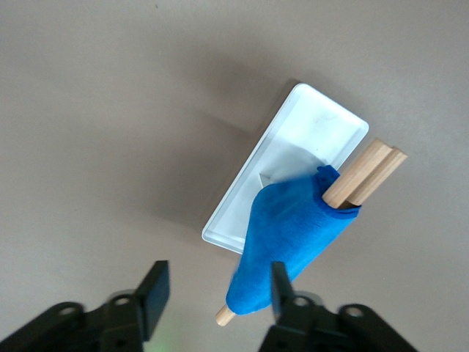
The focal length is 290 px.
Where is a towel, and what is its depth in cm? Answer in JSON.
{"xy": [293, 238], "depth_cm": 24.4}
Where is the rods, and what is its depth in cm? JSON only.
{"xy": [370, 166], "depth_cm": 21.2}
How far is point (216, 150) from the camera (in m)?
0.34
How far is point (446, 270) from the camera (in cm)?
48.7
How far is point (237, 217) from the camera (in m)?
0.39
